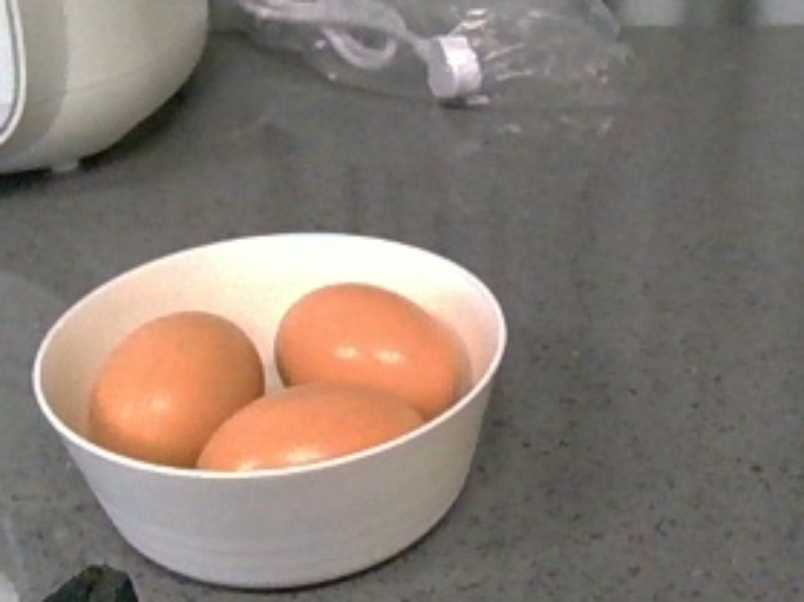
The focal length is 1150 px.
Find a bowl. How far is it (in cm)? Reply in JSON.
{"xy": [295, 528], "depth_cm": 25.4}
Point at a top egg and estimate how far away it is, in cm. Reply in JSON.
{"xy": [347, 335], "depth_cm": 30.2}
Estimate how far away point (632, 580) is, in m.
0.277
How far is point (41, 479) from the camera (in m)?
0.315
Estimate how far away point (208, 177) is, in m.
0.502
